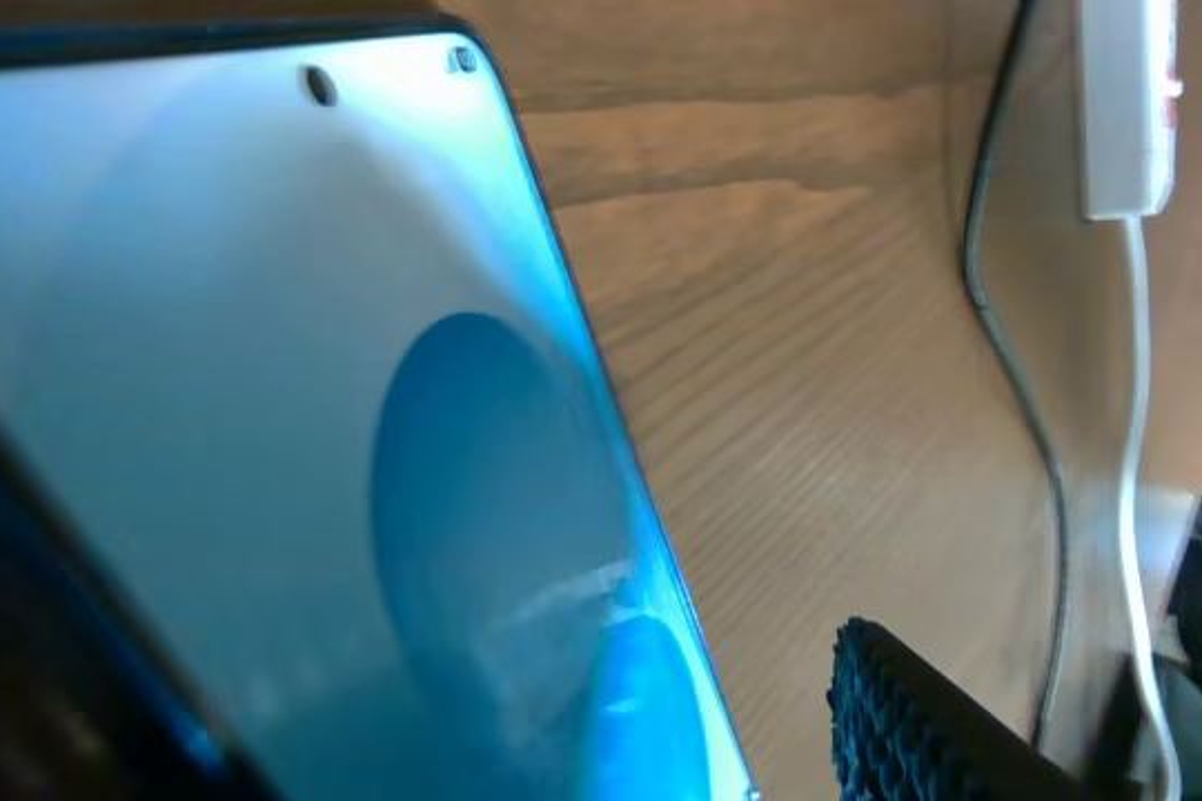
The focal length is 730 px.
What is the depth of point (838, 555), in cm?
18.4
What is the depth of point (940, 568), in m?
0.24
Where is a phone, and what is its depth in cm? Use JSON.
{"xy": [257, 325], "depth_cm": 7.0}
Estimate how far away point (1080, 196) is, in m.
0.33
